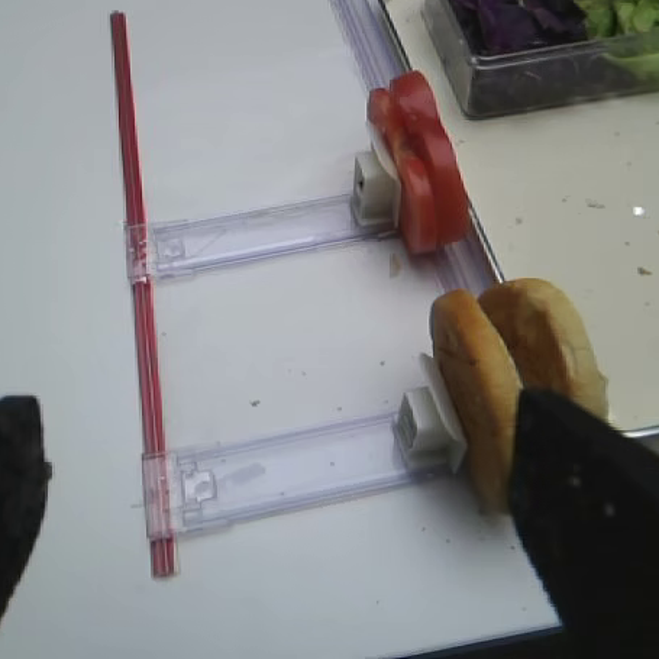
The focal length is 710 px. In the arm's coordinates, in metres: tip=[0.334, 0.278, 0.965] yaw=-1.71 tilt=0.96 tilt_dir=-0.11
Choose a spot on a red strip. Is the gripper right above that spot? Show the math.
Red strip: pixel (145, 326)
Going straight down, the gripper lands at: (290, 624)
Error right in the image ≈ -0.075 m
Error up in the image ≈ 0.145 m
Image right, in the arm's axes = (cos(yaw), sin(yaw)) = (cos(-1.71), sin(-1.71)) = (-0.139, -0.990)
Image up, in the arm's axes = (-sin(yaw), cos(yaw)) = (0.990, -0.139)
Move = error right * image right + error up * image up = -0.075 * (-0.139, -0.990) + 0.145 * (0.990, -0.139) = (0.154, 0.054) m
Goal = tip + move = (0.334, 0.278) + (0.154, 0.054) = (0.488, 0.332) m
Distance to move = sqrt(0.154^2 + 0.054^2) = 0.163 m
Lined up (within 0.02 m)? 0.163 >= 0.02, so no
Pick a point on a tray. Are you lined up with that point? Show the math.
Tray: pixel (598, 199)
Going straight down, the gripper lands at: (290, 624)
Error right in the image ≈ 0.179 m
Error up in the image ≈ 0.215 m
Image right, in the arm's axes = (cos(yaw), sin(yaw)) = (cos(-1.71), sin(-1.71)) = (-0.139, -0.990)
Image up, in the arm's axes = (-sin(yaw), cos(yaw)) = (0.990, -0.139)
Move = error right * image right + error up * image up = 0.179 * (-0.139, -0.990) + 0.215 * (0.990, -0.139) = (0.188, -0.207) m
Goal = tip + move = (0.334, 0.278) + (0.188, -0.207) = (0.522, 0.071) m
Distance to move = sqrt(0.188^2 + (-0.207)^2) = 0.280 m
Lined up (within 0.02 m)? 0.280 >= 0.02, so no
